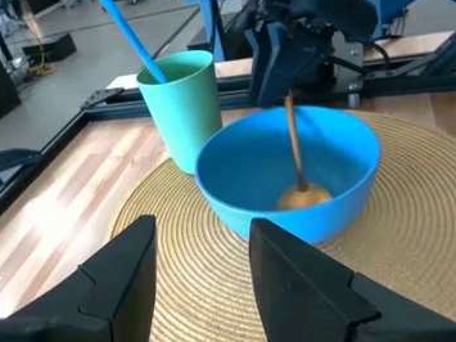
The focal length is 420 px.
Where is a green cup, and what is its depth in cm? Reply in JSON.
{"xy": [183, 99], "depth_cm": 42.0}
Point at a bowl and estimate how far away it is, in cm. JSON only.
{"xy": [244, 165], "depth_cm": 40.8}
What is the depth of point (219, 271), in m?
0.357
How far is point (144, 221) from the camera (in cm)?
10.2
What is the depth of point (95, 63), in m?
4.272
